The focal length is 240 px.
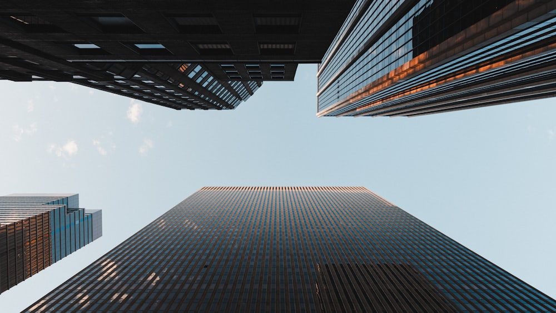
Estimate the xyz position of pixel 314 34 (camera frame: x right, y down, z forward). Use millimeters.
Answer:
(3428, -11291, 22422)

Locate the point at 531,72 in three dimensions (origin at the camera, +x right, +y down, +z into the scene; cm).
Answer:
(3577, -1186, 3416)

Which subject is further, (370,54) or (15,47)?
(370,54)

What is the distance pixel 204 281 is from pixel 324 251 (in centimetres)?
3795

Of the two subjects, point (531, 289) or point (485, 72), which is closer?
point (485, 72)

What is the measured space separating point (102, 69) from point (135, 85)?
13.7m

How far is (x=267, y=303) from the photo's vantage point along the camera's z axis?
5556 centimetres

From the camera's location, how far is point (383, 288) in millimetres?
60562

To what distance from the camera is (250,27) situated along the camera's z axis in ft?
67.5

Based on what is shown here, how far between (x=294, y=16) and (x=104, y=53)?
1960 cm

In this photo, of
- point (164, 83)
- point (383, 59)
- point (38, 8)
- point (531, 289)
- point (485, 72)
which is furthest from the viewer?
point (531, 289)

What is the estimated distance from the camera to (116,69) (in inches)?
1234

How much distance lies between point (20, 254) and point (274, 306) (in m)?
78.6

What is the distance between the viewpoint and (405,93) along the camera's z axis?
2285 inches

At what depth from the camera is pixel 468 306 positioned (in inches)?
2133

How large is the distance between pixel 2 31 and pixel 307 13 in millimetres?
23538

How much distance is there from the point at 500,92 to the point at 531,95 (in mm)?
14415

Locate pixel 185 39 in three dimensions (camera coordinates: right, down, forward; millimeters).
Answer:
(-8295, -10525, 21797)

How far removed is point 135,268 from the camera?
68.6 meters

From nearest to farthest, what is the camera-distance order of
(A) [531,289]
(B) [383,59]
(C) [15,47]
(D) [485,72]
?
(C) [15,47] < (D) [485,72] < (B) [383,59] < (A) [531,289]

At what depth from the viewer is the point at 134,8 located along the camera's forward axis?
16766mm

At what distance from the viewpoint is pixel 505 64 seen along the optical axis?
2930 cm

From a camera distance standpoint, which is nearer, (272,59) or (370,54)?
(272,59)
